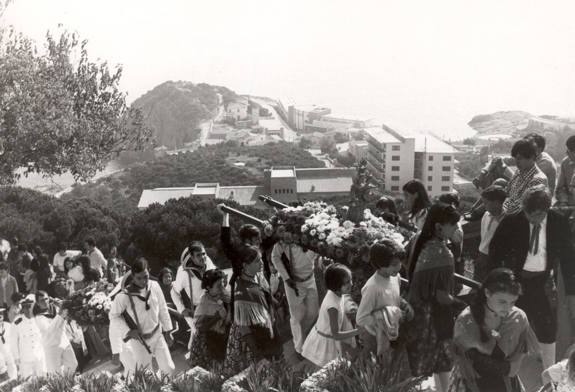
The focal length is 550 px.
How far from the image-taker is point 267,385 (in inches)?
158

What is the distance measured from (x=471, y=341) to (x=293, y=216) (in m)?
2.22

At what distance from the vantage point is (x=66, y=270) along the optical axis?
867 cm

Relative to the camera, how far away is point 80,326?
622 centimetres

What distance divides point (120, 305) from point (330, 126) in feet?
126

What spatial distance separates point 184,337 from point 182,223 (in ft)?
41.8

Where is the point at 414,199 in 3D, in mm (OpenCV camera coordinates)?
(1169, 28, 5043)

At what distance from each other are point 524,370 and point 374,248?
1.76 m

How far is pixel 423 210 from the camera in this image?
16.5 ft

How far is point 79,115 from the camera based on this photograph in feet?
54.3

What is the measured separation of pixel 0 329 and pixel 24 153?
896 centimetres

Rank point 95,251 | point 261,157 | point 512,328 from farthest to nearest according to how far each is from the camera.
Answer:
1. point 261,157
2. point 95,251
3. point 512,328

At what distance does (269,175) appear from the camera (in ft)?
112

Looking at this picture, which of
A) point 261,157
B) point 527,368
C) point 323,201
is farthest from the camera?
point 261,157

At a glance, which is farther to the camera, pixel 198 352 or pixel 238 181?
pixel 238 181

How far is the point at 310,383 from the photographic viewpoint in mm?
3877

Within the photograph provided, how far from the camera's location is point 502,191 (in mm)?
4711

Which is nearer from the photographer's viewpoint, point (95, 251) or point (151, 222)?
point (95, 251)

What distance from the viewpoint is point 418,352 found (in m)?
3.97

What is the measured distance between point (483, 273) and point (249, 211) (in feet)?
41.4

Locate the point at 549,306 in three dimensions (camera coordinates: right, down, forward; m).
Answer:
(2.04, 0.86, 4.27)

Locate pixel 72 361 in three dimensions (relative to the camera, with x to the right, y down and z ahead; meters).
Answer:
(-2.41, 1.86, 6.14)
